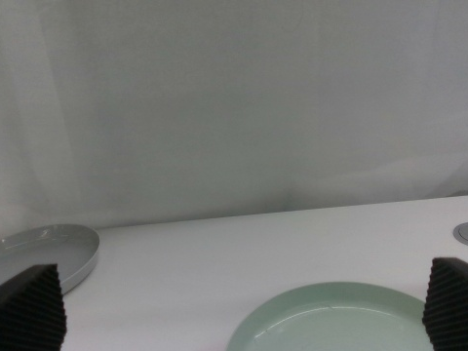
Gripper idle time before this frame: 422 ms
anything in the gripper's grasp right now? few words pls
Nothing, it's empty
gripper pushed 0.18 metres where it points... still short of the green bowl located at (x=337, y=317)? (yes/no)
yes
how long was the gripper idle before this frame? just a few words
422 ms
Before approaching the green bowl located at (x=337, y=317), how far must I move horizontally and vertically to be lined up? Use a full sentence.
The in-plane displacement between the gripper axis and the green bowl located at (x=337, y=317) amounts to 0.091 metres right and 0.182 metres down.
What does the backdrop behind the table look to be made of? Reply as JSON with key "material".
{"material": "fabric"}
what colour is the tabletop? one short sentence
The tabletop is white.
